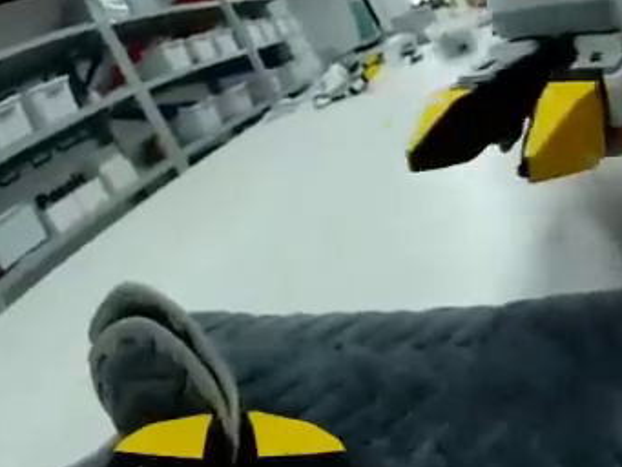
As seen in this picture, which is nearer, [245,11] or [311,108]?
[311,108]

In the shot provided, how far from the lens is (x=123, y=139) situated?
9.048 feet

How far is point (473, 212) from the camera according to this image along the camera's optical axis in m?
0.282

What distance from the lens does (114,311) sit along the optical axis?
0.134 metres

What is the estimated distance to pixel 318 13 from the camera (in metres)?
5.094

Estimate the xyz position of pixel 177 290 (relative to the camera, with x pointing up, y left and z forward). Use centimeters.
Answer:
(-5.8, 13.3, 37.2)

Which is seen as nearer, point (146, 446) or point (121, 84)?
point (146, 446)

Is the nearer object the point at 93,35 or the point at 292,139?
the point at 292,139

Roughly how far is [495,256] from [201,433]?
0.667 ft

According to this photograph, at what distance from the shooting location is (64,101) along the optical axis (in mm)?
1786

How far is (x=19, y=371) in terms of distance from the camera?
33.5cm

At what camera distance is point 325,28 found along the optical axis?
5174 millimetres

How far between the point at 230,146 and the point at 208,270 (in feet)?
2.850

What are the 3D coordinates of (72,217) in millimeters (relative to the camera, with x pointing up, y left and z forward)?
(103, 1435, 2027)

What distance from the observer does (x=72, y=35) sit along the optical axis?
189.1cm

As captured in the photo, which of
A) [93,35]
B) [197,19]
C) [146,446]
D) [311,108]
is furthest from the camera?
[197,19]

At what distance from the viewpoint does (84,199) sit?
2126 millimetres

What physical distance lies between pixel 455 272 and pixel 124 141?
3.081 metres

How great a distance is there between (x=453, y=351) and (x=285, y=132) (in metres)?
0.896

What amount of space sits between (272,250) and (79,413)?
0.739 ft

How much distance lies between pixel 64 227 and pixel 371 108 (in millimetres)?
1990

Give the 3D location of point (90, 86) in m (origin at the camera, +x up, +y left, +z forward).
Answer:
(1.198, 1.684, 2.543)

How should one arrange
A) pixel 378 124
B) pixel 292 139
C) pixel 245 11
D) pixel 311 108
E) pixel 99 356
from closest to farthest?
pixel 99 356, pixel 378 124, pixel 292 139, pixel 311 108, pixel 245 11
